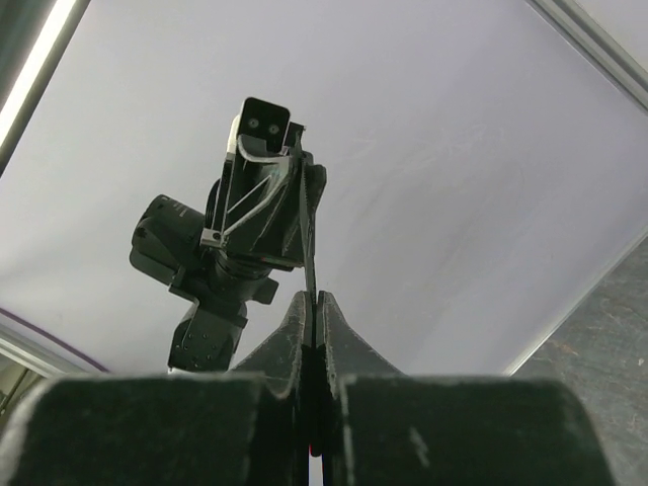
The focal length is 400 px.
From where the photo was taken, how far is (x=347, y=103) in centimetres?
64.2

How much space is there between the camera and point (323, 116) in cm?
64.7

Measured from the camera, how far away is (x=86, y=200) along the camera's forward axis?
67.9 centimetres

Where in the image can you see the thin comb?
(306,244)

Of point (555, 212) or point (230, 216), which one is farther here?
point (555, 212)

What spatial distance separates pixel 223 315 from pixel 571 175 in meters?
0.642

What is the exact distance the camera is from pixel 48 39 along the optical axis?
0.586 metres

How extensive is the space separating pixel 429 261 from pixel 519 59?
0.362 metres

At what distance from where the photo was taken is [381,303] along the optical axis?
74.9 centimetres

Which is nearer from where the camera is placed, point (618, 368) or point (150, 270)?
point (150, 270)

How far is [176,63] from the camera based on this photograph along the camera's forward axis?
61.9 centimetres

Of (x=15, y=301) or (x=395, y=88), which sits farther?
(x=15, y=301)

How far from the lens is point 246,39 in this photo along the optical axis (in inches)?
24.08

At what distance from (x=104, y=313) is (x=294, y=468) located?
2.621 feet

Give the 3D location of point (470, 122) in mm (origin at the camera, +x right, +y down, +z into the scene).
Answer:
(245, -202, 653)

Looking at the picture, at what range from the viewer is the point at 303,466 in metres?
0.069

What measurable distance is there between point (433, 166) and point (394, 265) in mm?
189

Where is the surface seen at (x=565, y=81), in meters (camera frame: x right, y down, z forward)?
(0.395, -0.264, 0.636)
